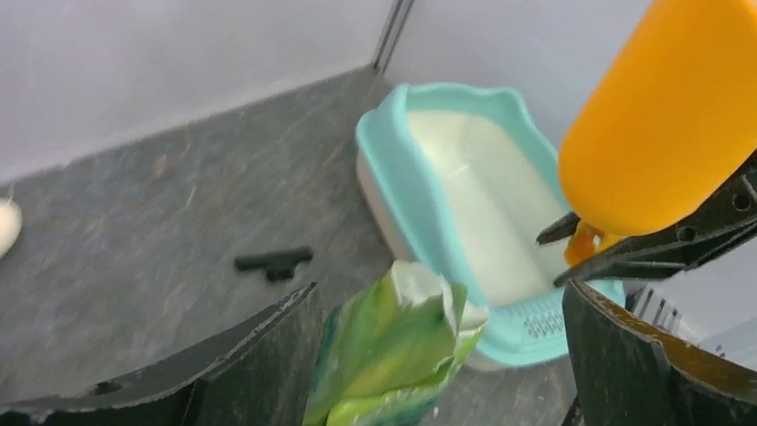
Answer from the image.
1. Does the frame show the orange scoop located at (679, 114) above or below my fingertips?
above
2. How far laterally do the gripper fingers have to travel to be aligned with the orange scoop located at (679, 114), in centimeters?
right: 8 cm
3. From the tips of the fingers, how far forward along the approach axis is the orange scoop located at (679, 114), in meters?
about 0.05 m
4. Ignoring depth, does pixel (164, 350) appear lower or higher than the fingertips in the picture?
lower
